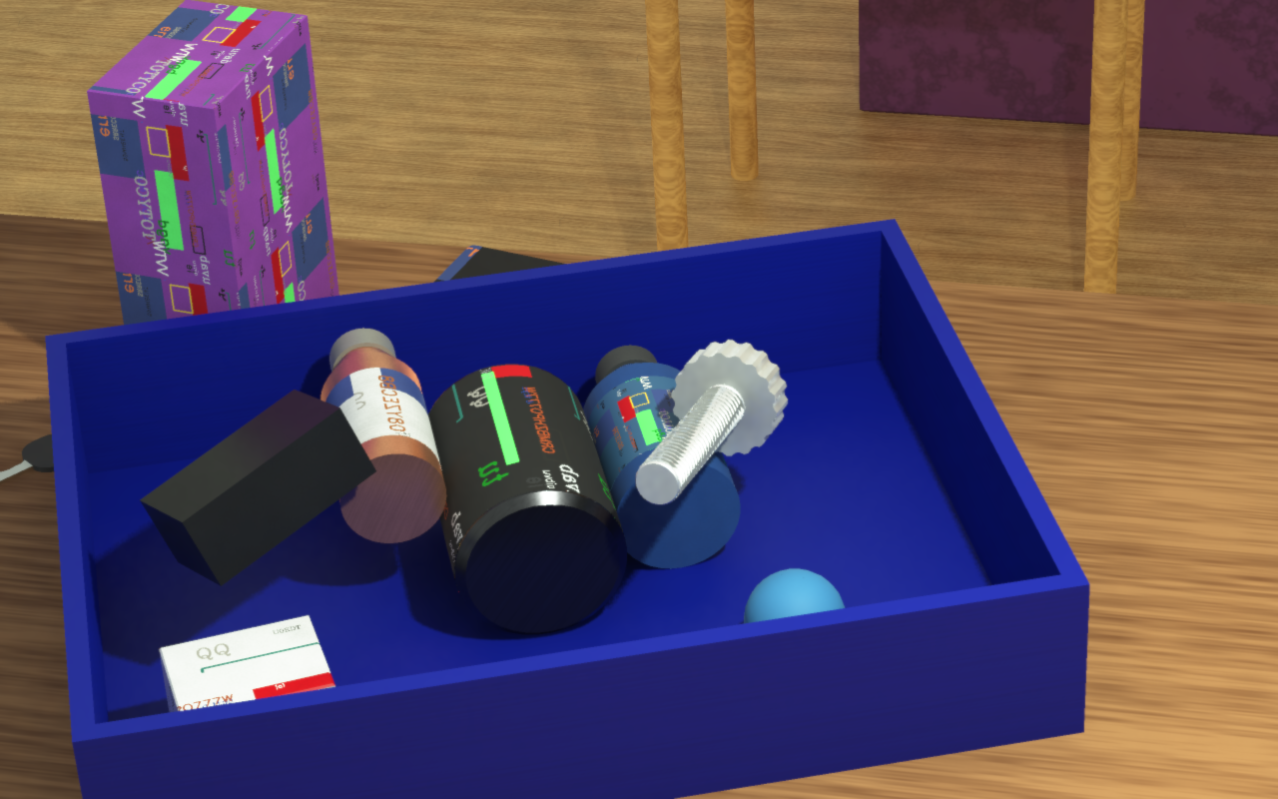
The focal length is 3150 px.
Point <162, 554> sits 1.42 m from the camera.
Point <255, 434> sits 1.32 m from the camera.
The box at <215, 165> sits 1.43 m from the camera.
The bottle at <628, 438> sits 1.38 m from the camera.
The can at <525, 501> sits 1.31 m from the camera.
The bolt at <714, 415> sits 1.33 m from the camera.
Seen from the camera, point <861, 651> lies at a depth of 1.24 m.
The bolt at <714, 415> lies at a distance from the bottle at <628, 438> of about 0.06 m.
